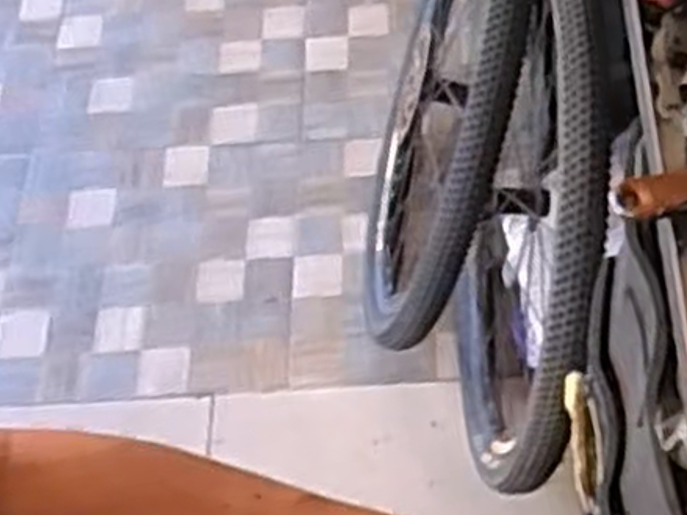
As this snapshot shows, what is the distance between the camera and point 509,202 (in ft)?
4.155

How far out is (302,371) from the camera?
1627 millimetres

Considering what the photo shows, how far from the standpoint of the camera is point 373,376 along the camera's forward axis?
5.262 ft

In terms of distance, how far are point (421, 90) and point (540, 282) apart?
284 mm

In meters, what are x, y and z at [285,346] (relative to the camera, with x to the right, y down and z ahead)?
(-0.075, 0.121, 1.643)

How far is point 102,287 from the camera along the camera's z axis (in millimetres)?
1716

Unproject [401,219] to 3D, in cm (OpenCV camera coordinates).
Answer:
(8.3, -5.3, 159.2)

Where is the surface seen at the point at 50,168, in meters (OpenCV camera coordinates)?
(-0.430, -0.139, 1.796)

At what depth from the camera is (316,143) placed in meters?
1.759

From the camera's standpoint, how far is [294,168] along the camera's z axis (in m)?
1.744

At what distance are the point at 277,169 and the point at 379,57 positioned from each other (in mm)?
251

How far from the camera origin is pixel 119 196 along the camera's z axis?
1761mm

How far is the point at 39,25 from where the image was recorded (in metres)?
1.930

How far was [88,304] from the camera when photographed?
1709mm
